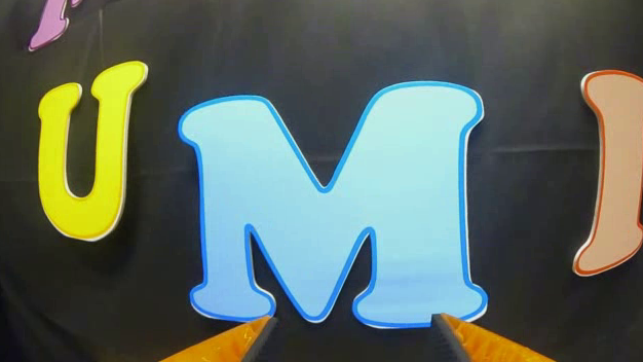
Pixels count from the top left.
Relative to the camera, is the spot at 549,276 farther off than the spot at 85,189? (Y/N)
N
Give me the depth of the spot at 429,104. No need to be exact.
~30 cm
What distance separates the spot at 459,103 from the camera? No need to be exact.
~30 cm
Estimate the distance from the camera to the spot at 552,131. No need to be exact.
~29 cm
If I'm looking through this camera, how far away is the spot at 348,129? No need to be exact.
~34 cm
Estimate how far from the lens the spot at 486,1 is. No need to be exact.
~30 cm
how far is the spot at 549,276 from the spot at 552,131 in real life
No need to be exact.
~19 cm
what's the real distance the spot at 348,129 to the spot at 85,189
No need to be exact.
~41 cm
